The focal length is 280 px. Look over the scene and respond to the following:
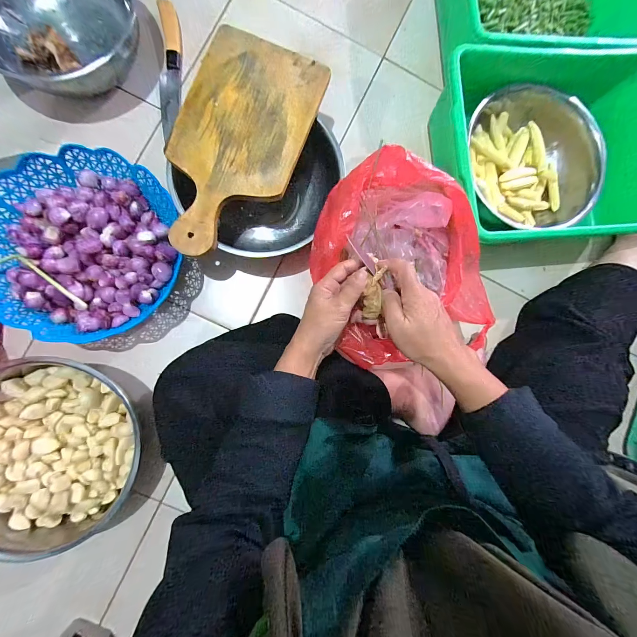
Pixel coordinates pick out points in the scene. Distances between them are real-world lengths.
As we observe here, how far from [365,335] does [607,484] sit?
0.910 feet

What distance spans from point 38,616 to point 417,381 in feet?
2.230

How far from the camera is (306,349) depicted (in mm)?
336

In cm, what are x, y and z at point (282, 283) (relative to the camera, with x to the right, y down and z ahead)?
(-6.5, -6.2, 50.4)

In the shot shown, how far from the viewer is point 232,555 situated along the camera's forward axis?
25.8 centimetres

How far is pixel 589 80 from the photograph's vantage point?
0.544 m

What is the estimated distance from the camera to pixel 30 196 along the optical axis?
423 mm

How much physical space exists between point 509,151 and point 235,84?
0.504 m

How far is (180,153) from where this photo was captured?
0.406 meters

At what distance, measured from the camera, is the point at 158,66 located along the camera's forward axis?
50.9cm

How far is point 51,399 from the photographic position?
41.6cm

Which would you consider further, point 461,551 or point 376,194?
point 376,194

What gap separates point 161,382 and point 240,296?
0.194 meters

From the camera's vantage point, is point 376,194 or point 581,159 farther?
point 581,159

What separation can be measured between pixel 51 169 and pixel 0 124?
9.23 inches

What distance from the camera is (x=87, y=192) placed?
17.12 inches

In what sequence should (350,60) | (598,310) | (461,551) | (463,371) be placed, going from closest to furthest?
(461,551), (463,371), (598,310), (350,60)

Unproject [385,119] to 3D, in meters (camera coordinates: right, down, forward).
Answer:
(0.130, -0.383, 0.544)

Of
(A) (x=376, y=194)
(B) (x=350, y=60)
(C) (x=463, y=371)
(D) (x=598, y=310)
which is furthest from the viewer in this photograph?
(B) (x=350, y=60)

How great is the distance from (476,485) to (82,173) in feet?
2.386

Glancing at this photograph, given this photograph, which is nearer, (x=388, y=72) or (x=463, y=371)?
(x=463, y=371)

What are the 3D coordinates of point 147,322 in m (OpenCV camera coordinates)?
(-0.288, 0.007, 0.475)

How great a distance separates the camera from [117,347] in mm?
466
